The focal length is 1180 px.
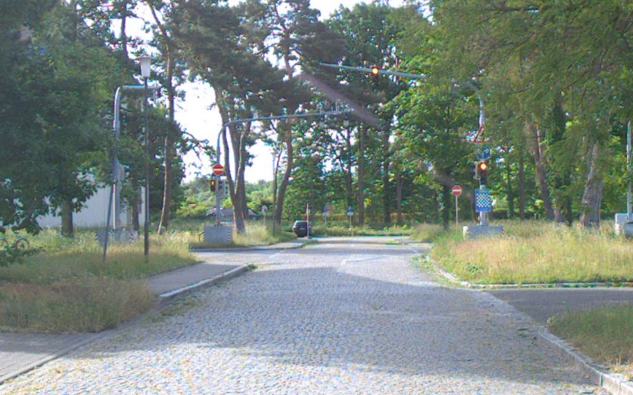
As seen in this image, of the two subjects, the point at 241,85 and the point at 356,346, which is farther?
the point at 241,85

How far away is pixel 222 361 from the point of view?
12.8 m

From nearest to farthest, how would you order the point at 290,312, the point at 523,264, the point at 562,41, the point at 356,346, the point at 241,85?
the point at 356,346 < the point at 562,41 < the point at 290,312 < the point at 523,264 < the point at 241,85

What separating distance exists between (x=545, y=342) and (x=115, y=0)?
49.0m

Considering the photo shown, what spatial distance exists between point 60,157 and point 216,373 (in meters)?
10.4

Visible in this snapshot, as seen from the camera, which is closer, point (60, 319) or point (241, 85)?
point (60, 319)

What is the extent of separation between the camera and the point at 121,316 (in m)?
18.3

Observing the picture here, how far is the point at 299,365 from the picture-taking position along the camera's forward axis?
1217 centimetres

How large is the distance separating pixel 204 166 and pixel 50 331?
49.5 meters

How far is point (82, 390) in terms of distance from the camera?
36.3ft

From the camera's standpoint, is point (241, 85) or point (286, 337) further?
point (241, 85)

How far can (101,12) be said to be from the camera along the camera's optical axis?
62570mm

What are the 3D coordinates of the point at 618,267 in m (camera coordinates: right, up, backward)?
(7.12, -1.58, -27.44)

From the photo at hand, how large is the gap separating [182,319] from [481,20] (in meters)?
6.85

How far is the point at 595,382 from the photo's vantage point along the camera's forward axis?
11400 millimetres

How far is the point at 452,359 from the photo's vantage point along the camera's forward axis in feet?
41.8

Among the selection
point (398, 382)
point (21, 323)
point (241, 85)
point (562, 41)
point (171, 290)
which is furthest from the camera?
point (241, 85)

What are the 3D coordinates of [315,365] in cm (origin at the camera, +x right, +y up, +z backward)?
(-1, -166, -1221)

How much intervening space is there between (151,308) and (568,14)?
28.4 feet

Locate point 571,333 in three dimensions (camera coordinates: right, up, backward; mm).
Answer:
(3089, -1569, -14106)

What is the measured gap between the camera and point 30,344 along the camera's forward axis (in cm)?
1589

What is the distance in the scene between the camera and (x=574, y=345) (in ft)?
44.6

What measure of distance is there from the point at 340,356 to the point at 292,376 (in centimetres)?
170
